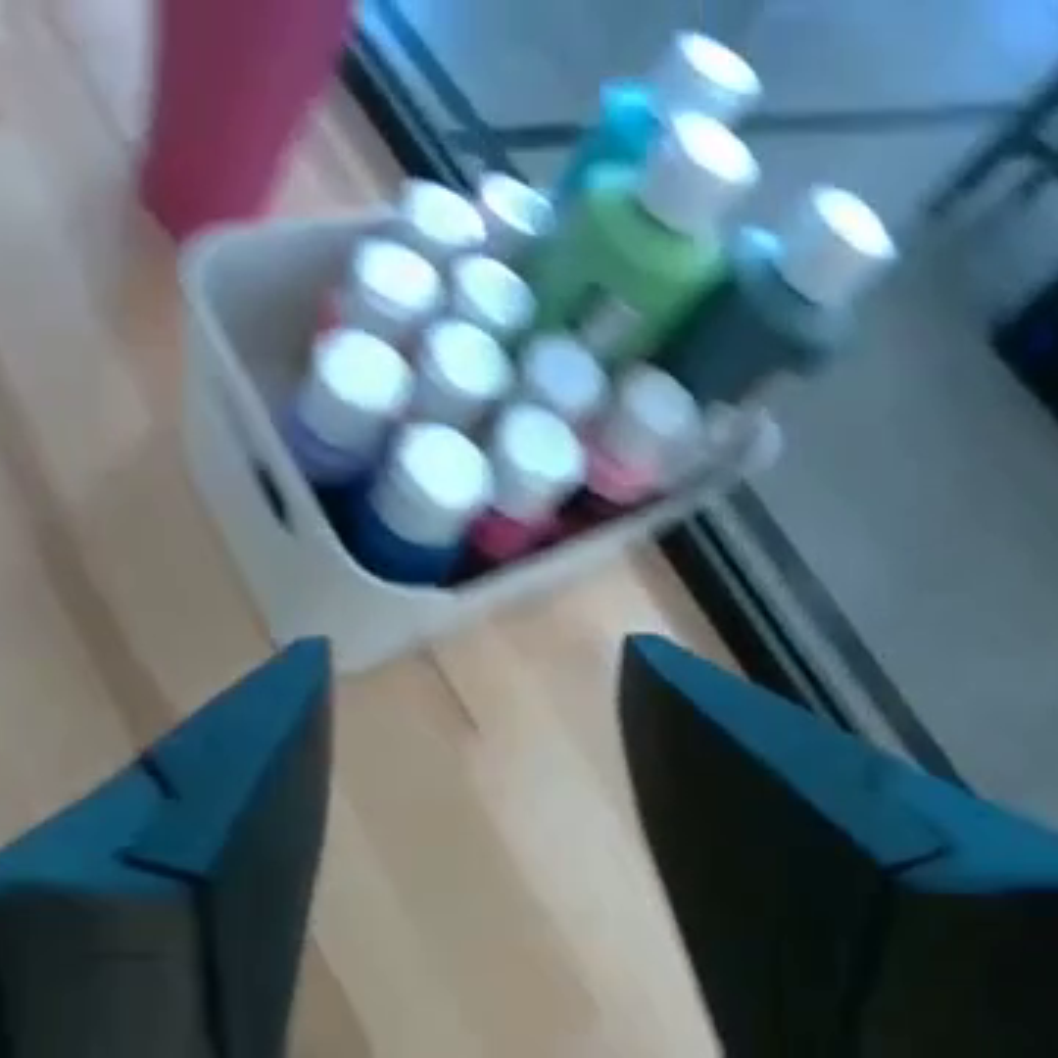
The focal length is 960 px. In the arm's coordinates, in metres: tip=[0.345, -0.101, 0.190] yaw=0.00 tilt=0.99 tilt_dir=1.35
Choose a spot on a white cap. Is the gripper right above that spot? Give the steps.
White cap: pixel (839, 248)
Where the gripper would land: (213, 972)
Gap right in the image ≈ 0.138 m
Gap up in the image ≈ 0.177 m
Image right, in the arm's axes = (cos(yaw), sin(yaw)) = (cos(0.00), sin(0.00)) = (1.000, 0.000)
Image up, in the arm's axes = (-sin(yaw), cos(yaw)) = (0.000, 1.000)
Move = gap right * image right + gap up * image up = 0.138 * (1.000, 0.000) + 0.177 * (0.000, 1.000) = (0.138, 0.177) m
Target = tip + move = (0.345, -0.101) + (0.138, 0.177) = (0.483, 0.076) m
Distance to move = sqrt(0.138^2 + 0.177^2) = 0.224 m
Lined up (within 0.02 m)? 0.224 >= 0.02, so no
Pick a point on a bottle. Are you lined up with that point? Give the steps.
Bottle: pixel (630, 263)
Where the gripper would land: (213, 972)
Gap right in the image ≈ 0.084 m
Gap up in the image ≈ 0.178 m
Image right, in the arm's axes = (cos(yaw), sin(yaw)) = (cos(0.00), sin(0.00)) = (1.000, 0.000)
Image up, in the arm's axes = (-sin(yaw), cos(yaw)) = (0.000, 1.000)
Move = gap right * image right + gap up * image up = 0.084 * (1.000, 0.000) + 0.178 * (0.000, 1.000) = (0.084, 0.178) m
Target = tip + move = (0.345, -0.101) + (0.084, 0.178) = (0.429, 0.077) m
Distance to move = sqrt(0.084^2 + 0.178^2) = 0.197 m
Lined up (within 0.02 m)? 0.197 >= 0.02, so no
